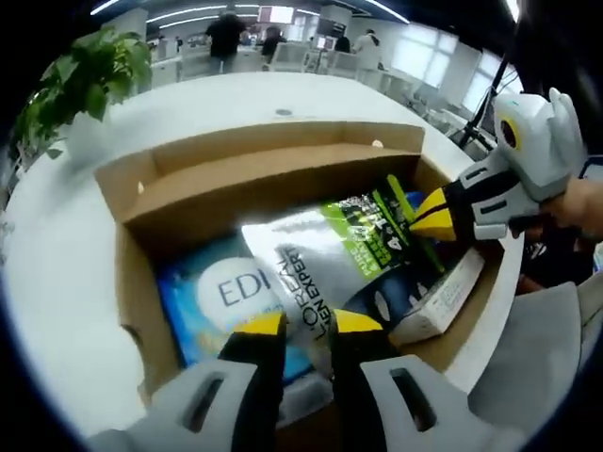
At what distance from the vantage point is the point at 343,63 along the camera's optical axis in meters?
2.445

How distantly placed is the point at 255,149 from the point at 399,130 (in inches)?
7.80

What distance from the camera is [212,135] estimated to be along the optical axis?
213 millimetres

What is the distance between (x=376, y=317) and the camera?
0.421ft

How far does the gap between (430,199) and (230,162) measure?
0.219m

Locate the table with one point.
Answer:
(57, 282)

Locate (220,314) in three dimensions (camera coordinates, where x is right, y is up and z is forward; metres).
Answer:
(-0.058, -0.060, 0.113)

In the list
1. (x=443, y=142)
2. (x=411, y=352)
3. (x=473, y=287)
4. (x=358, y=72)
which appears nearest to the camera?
(x=411, y=352)

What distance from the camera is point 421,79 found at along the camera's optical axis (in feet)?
10.656

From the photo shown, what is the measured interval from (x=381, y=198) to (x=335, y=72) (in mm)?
3426

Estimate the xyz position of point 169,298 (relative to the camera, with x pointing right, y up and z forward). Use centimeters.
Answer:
(-9.8, -5.1, 10.7)

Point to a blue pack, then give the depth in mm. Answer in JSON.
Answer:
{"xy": [203, 301], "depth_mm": 116}

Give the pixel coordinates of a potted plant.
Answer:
[86, 76]

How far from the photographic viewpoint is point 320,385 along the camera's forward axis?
9.8 centimetres

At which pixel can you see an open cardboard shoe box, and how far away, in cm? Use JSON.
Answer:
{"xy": [142, 282], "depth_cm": 8.3}

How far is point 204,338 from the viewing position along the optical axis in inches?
3.93

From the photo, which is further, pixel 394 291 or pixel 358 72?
pixel 358 72

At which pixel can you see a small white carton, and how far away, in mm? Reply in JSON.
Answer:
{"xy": [438, 301], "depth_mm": 115}

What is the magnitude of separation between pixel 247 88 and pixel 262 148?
438 millimetres

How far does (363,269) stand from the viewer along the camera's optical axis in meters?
0.141

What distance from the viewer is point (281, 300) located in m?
0.123
